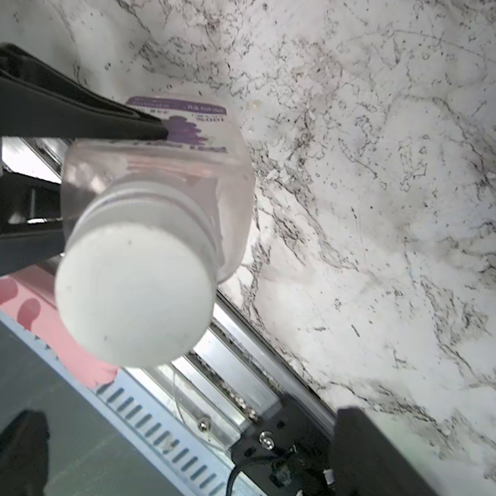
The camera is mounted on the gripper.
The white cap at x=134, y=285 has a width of 3.9 cm.
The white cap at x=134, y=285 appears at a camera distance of 10.7 cm.
